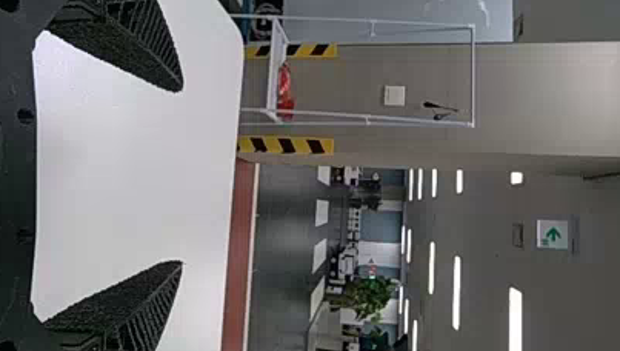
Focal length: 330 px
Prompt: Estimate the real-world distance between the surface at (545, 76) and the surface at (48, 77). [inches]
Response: 92.2 inches

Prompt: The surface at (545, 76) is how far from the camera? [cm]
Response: 190.7 centimetres

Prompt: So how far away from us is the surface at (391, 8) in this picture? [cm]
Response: 217.3 centimetres

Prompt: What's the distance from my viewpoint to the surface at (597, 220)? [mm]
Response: 2372 millimetres

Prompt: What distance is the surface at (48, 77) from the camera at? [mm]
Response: 244 millimetres

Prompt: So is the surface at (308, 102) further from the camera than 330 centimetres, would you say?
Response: no

